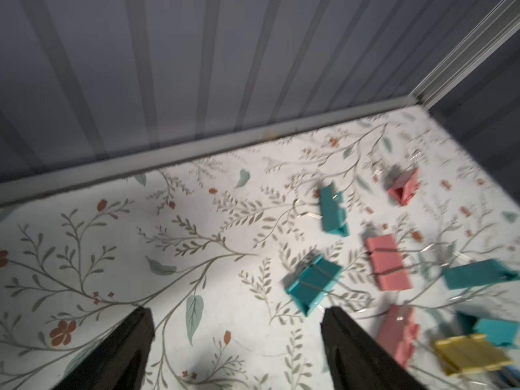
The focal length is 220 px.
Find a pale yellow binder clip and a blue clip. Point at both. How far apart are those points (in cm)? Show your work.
Pale yellow binder clip: at (468, 355), depth: about 19.0 cm
Blue clip: at (316, 280), depth: about 19.4 cm
Offset across the image: about 14.4 cm
Depth offset = 19.4 - 19.0 = 0.4 cm
Total distance = sqrt(offset across the image^2 + depth offset^2) = sqrt(14.4^2 + 0.4^2) = 14.4 cm
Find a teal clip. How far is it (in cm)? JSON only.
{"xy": [487, 272], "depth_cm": 20.6}
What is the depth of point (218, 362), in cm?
16.4
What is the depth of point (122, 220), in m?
0.195
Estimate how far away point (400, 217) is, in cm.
26.7
